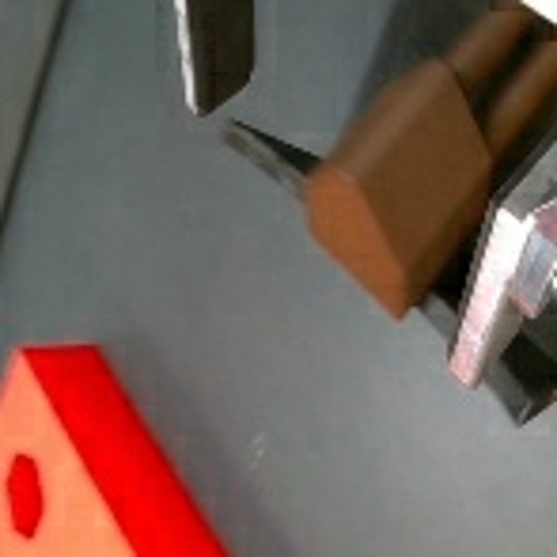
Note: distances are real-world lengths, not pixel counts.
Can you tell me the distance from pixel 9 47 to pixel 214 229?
17.4 centimetres

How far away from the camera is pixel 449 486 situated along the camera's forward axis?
0.764 feet

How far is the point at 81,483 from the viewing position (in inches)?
11.21

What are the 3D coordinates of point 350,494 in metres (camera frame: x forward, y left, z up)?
(0.258, -0.032, -0.072)

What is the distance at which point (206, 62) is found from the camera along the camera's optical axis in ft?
0.456

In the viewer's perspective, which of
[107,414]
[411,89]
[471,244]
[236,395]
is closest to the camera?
[411,89]

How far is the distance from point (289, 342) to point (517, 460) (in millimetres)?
108

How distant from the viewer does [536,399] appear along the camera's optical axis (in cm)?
15.3

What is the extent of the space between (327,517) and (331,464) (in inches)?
0.72

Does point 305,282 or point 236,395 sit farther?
point 236,395

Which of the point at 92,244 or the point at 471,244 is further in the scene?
the point at 92,244

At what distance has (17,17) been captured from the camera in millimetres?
371

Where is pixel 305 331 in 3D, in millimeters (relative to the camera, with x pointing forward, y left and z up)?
(274, -12, -19)

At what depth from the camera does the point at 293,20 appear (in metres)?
0.283

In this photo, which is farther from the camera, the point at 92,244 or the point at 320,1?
the point at 92,244

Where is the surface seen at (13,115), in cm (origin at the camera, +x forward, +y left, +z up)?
(38.8, 17.0, 7.8)

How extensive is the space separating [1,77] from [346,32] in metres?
0.234

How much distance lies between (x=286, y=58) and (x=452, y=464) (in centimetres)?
15.8

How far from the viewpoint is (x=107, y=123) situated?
35.6 centimetres

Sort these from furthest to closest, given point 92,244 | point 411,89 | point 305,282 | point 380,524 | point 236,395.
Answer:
point 92,244
point 236,395
point 305,282
point 380,524
point 411,89

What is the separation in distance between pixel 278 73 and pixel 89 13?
149mm

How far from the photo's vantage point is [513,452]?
0.219 metres

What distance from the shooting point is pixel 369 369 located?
255 millimetres
